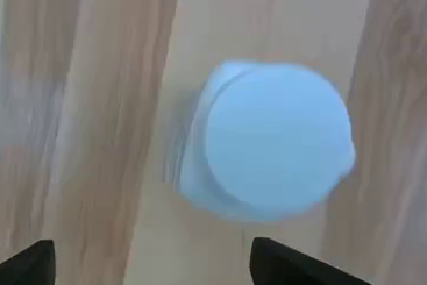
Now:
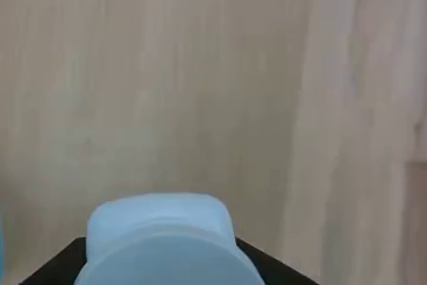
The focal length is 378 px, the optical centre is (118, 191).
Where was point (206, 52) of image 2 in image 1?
out of view
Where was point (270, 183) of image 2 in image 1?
out of view
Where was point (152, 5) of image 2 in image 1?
out of view
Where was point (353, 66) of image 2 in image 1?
out of view
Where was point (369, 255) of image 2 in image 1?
out of view
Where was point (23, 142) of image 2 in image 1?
out of view
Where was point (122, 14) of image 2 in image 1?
out of view
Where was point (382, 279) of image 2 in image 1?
out of view
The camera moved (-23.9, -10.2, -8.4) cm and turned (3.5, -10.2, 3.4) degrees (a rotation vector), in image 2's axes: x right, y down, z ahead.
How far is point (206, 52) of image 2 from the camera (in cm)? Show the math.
Same point in image 1: out of view, so can't triangulate
Depth by eye: about 28.9 cm
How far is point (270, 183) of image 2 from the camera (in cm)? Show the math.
Same point in image 1: out of view, so can't triangulate
Depth by eye: about 28.6 cm
